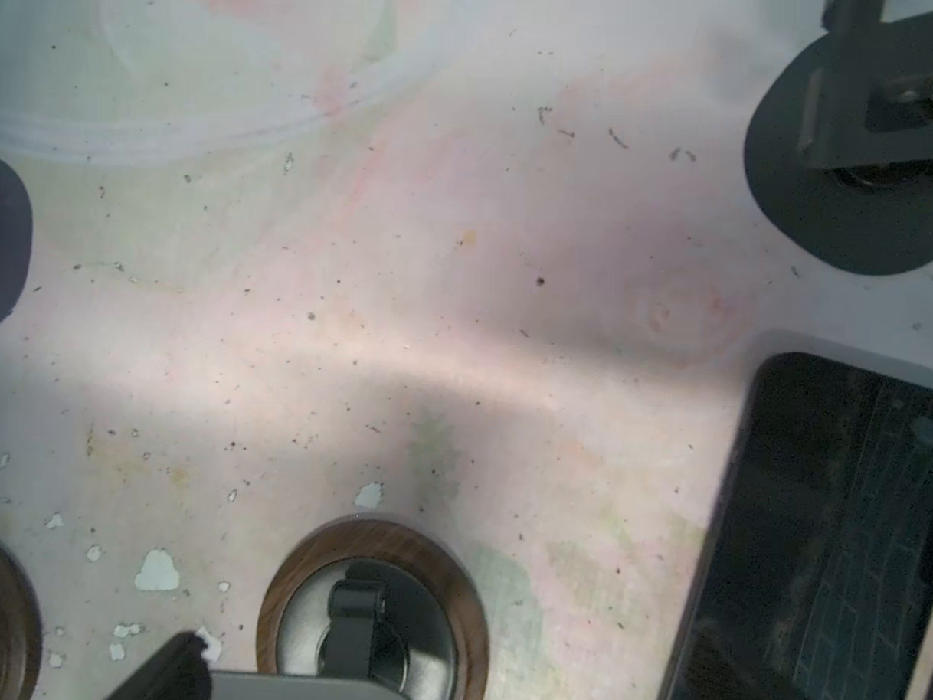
Operator: How far into the scene is the black stand at (890, 124), counting from the camera, in cm? Tell me briefly.
Robot: 14.3 cm, roughly.
Operator: Please say if the black stand at (890, 124) is on the left or right of the tool. Tell me briefly.
Robot: Right, as far as I can tell.
Operator: quick one: wrist camera frame, up or down for the fingers to point at the black stand at (890, 124)
Tell me briefly.
Robot: Up in the wrist-cam view.
